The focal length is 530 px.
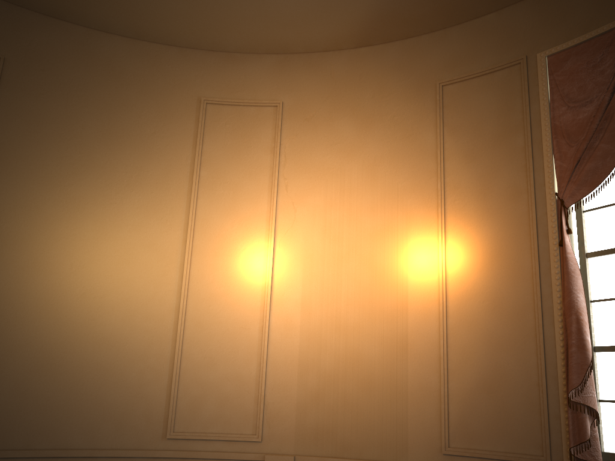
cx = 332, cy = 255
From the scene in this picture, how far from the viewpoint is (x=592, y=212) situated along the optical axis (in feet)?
11.8

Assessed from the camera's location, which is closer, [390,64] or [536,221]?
[536,221]

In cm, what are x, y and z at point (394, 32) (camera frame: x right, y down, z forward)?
(52, -185, 443)

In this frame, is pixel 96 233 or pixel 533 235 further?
pixel 96 233

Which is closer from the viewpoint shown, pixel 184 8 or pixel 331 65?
pixel 184 8

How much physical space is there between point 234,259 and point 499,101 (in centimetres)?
238

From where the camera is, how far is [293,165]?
4.49 meters

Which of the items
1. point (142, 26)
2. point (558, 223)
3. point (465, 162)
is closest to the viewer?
point (558, 223)

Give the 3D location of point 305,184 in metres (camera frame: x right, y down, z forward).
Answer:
(-0.22, -0.59, 4.44)

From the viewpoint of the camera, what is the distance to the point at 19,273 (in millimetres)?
3916

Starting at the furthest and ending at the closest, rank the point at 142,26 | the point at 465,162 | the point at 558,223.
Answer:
the point at 142,26 → the point at 465,162 → the point at 558,223

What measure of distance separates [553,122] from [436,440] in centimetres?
232

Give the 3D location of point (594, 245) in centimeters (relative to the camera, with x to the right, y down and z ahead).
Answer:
(175, -7, 355)

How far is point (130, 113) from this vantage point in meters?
4.48

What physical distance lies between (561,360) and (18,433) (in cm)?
369

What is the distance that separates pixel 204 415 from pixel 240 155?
213 cm

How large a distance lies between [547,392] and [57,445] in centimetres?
336

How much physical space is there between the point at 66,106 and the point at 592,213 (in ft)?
13.4

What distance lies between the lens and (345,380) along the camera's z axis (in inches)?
157

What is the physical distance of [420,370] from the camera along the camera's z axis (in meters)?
3.80

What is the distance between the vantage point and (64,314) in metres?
3.98

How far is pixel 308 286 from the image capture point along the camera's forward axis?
13.8ft

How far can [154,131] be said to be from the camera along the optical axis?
4.49m
